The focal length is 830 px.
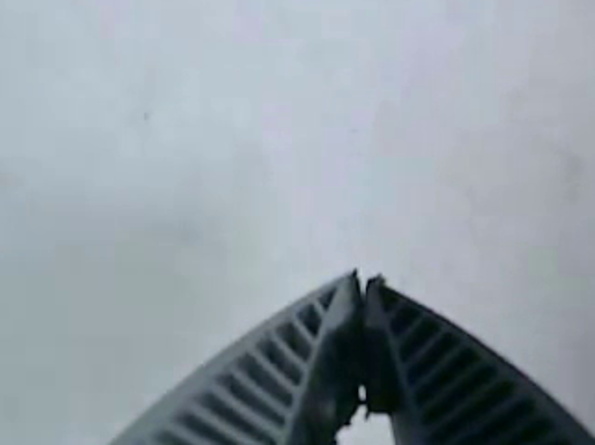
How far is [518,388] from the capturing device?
102 mm

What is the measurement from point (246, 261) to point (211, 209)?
1.4 centimetres

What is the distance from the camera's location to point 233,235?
7.27 inches

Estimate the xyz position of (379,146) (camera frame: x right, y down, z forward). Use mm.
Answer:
(18, -16, 178)

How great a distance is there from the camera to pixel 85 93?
190 mm

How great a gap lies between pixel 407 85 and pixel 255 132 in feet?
0.113

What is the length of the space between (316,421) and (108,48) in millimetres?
113

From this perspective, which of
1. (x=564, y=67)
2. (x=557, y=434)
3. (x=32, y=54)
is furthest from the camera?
(x=32, y=54)

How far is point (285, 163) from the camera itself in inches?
7.17

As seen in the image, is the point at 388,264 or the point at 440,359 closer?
the point at 440,359

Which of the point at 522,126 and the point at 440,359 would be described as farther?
the point at 522,126

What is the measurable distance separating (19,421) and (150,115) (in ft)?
0.235

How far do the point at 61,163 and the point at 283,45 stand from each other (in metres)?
0.055

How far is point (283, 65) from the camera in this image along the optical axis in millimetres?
182

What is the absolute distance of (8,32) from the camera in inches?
7.61

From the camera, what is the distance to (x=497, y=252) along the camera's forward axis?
0.175 meters

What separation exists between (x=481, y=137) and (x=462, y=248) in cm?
2.4

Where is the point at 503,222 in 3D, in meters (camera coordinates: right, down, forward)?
(0.044, 0.000, 0.174)

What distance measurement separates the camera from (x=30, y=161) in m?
0.193

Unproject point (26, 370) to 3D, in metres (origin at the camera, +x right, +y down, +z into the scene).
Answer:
(-0.058, 0.031, 0.194)

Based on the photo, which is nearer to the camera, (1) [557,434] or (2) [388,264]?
(1) [557,434]

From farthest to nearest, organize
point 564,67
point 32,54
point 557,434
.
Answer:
point 32,54
point 564,67
point 557,434

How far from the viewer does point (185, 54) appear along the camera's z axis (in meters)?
0.186
